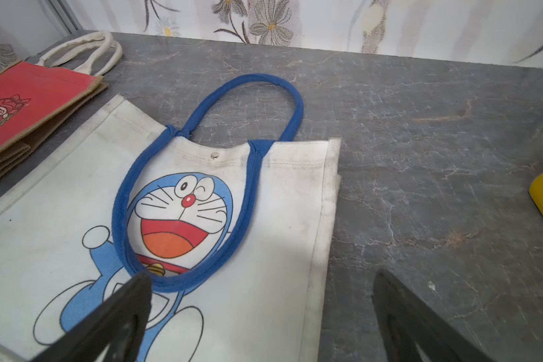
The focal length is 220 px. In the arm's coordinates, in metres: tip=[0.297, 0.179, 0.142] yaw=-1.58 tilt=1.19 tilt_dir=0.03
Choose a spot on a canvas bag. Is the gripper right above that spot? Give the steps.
Canvas bag: pixel (31, 265)
Spot straight below the gripper: (273, 327)
Gap right in the picture ~ -0.243 m
Gap up in the picture ~ 0.047 m
Picture right, in the arm's axes = (cos(yaw), sin(yaw)) = (cos(-1.58), sin(-1.58)) = (-0.009, -1.000)
Picture up, in the arm's axes = (-sin(yaw), cos(yaw)) = (1.000, -0.009)
Move = gap right * picture right + gap up * picture up = -0.243 * (-0.009, -1.000) + 0.047 * (1.000, -0.009) = (0.049, 0.243) m
Goal = tip + move = (0.297, 0.179) + (0.049, 0.243) = (0.346, 0.422) m
Distance to move = sqrt(0.049**2 + 0.243**2) = 0.248 m
Lined up (within 0.02 m)? 0.248 >= 0.02, so no
